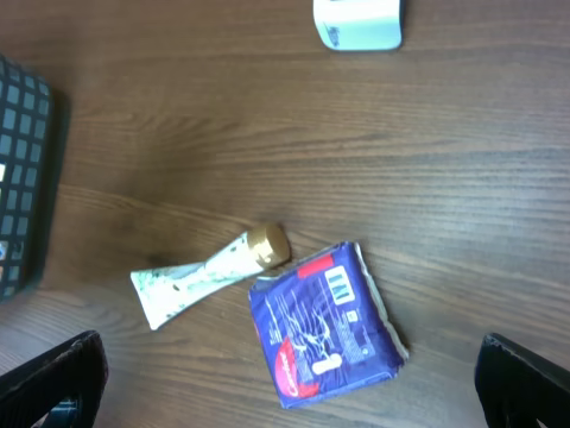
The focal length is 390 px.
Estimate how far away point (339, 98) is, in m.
0.443
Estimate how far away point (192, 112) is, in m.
0.525
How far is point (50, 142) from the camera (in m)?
0.599
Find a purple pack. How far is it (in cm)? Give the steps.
Location: (335, 351)
Edges: (303, 261), (349, 391)
Span in pixels = √((349 - 303)² + (391 - 261)²) = 138 px
Real span ≈ 12.5 cm
Depth = focal length · real span / span in pixels = 390 · 12.5 / 138 = 35.3 cm
